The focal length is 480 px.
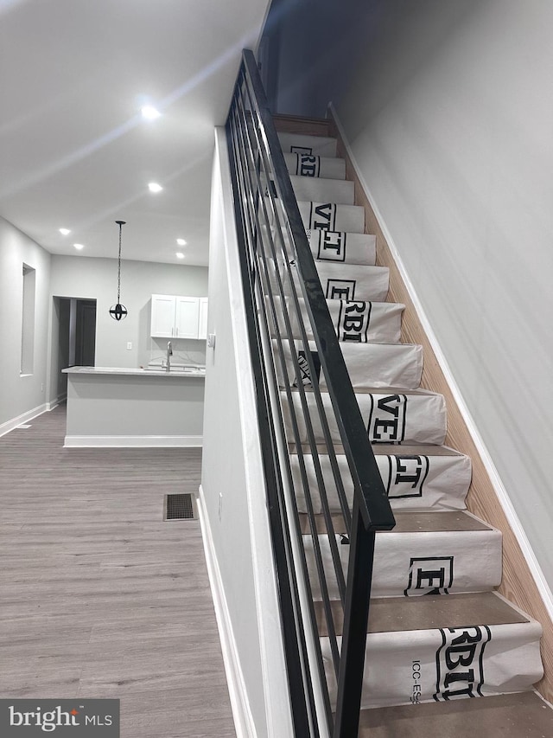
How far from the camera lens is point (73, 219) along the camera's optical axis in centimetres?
592

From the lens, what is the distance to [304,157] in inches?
130

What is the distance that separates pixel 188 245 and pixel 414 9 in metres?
4.97

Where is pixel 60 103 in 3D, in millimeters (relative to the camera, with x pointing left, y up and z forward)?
(1429, 1758, 3156)

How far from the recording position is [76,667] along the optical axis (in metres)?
1.97

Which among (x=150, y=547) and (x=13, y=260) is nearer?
(x=150, y=547)

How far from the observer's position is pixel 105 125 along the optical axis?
135 inches

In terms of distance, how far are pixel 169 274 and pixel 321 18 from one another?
5099 mm

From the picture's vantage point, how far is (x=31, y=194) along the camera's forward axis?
16.4 ft

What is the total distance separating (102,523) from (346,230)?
2.66 meters

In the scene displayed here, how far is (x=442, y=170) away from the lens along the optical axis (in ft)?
7.33

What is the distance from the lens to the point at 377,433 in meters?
2.01

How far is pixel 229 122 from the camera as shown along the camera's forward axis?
3279 millimetres

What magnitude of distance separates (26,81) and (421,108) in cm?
237

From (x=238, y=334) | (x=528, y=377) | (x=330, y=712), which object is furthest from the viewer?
(x=238, y=334)

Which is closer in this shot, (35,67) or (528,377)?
(528,377)

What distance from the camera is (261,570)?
1438 mm

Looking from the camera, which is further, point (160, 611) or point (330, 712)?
point (160, 611)

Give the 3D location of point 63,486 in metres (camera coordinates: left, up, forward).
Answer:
(1.91, -1.05, 4.27)

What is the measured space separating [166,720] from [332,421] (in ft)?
4.05

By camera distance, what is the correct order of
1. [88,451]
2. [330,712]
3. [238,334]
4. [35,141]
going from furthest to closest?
[88,451]
[35,141]
[238,334]
[330,712]

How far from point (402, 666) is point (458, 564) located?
0.41 metres

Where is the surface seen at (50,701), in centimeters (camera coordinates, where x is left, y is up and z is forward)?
(85, -125, 179)
